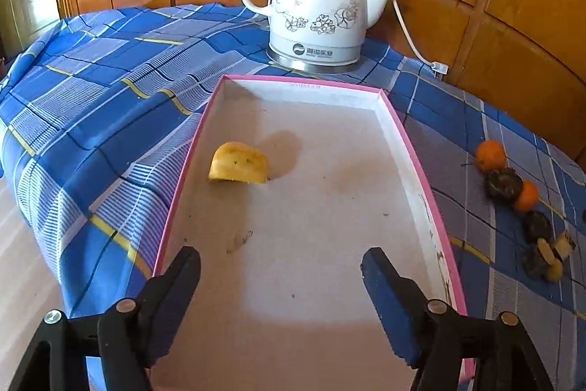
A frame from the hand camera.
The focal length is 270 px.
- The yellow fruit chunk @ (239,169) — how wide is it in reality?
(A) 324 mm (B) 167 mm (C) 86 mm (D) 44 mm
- D
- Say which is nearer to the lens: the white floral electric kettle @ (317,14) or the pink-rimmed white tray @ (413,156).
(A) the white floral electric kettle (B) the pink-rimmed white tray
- B
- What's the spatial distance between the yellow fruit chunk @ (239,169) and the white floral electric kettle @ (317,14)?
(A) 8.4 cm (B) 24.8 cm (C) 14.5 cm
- B
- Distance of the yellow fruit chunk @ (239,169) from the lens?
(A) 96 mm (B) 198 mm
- B
